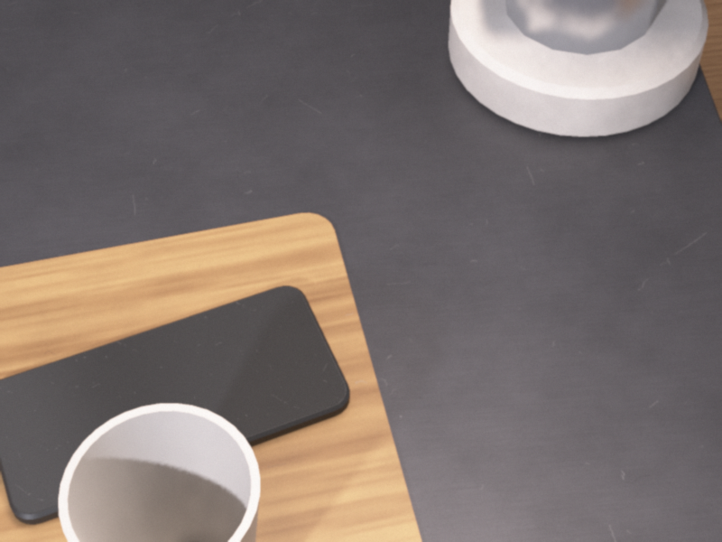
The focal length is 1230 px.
What depth would a depth sensor at the camera report for pixel (x=245, y=422)? Use centimetres. Roughly is fine.
=> 54
How far is pixel (x=137, y=359) from the phone seen at (x=182, y=360)? Use centimetres. Roughly is fine.
=> 2
So how far away from us is the phone seen at (x=182, y=360) in this picture? Use centimetres. Roughly is fine.
=> 55
Report the depth value at pixel (x=606, y=159). Use centimetres. Roughly is fine.
=> 64
Tell me the distance from the camera to pixel (x=693, y=244). Use centimetres. Roughly is fine.
=> 61
